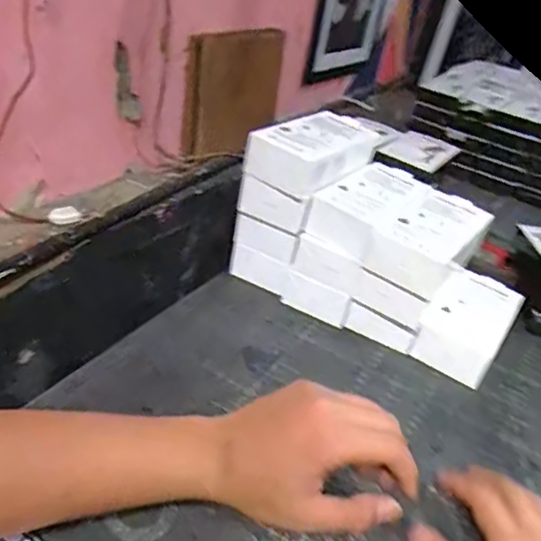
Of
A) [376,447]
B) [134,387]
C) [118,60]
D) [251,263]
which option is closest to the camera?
[376,447]

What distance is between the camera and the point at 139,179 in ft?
3.357

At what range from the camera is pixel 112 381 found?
1.494 ft

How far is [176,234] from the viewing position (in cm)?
104.2

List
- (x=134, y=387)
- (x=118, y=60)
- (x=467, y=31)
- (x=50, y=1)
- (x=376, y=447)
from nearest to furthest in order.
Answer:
(x=376, y=447)
(x=134, y=387)
(x=50, y=1)
(x=118, y=60)
(x=467, y=31)

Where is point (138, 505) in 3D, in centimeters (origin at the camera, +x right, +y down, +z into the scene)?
(-8.3, 14.8, 35.3)

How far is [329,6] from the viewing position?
1.400m

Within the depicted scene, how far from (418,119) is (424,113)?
0.014 m

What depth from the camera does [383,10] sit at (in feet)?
5.504

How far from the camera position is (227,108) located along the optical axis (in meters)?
1.177

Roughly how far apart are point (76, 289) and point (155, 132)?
0.334 m

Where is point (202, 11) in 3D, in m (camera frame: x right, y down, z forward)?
(-0.125, -0.475, 1.025)

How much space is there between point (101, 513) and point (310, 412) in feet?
0.476

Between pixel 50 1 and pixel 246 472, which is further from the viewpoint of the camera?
pixel 50 1

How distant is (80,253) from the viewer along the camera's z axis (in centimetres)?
84.0

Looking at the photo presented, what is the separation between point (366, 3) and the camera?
1.576 metres

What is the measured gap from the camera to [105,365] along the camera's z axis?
1.521 feet

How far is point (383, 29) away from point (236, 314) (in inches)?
58.78

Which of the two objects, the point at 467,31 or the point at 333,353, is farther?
the point at 467,31

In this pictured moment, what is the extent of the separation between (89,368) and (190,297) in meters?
0.140

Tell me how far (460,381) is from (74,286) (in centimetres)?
60.5

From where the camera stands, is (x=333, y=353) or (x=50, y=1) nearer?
(x=333, y=353)

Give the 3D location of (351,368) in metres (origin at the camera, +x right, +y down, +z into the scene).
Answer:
(0.076, 0.092, 0.522)
